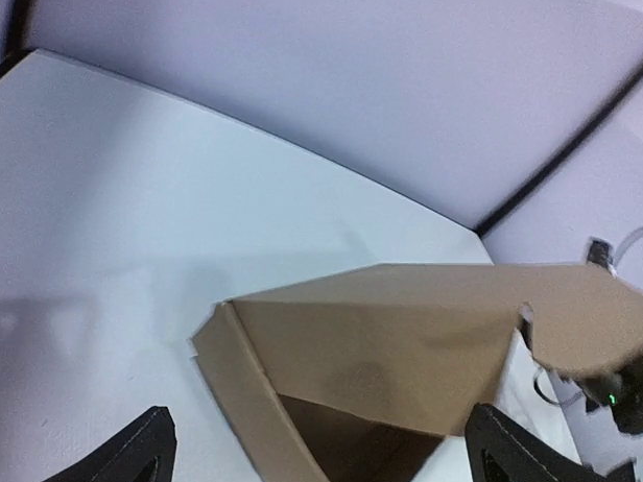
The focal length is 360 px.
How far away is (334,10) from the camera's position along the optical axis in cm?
49.5

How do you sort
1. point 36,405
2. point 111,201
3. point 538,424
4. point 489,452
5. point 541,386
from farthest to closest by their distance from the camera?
1. point 541,386
2. point 538,424
3. point 111,201
4. point 36,405
5. point 489,452

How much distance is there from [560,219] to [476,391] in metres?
0.90

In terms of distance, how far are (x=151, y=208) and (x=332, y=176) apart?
0.37 m

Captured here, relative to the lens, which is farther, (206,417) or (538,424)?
(538,424)

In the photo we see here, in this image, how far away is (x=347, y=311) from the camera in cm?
18.3

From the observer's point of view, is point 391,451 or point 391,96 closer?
point 391,451

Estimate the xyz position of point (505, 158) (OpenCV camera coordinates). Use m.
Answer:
(0.470, -0.210, 0.815)

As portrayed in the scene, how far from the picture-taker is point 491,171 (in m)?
0.84

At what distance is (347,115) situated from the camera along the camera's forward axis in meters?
0.66

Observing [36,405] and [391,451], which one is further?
[391,451]

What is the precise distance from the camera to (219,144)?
50.2 cm

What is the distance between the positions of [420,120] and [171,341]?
626 millimetres

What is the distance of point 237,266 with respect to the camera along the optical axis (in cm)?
37.8

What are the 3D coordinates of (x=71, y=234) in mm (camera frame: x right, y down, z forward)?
(-230, -6, 274)

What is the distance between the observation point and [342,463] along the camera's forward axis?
292 mm

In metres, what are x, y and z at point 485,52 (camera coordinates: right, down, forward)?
(0.325, -0.367, 0.585)

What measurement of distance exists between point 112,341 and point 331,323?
183mm

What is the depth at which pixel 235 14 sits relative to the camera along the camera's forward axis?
1.541 feet

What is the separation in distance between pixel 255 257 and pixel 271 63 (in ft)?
1.14

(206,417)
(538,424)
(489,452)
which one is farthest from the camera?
(538,424)

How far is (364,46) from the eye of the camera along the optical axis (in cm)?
55.2

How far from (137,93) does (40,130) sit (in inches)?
7.40
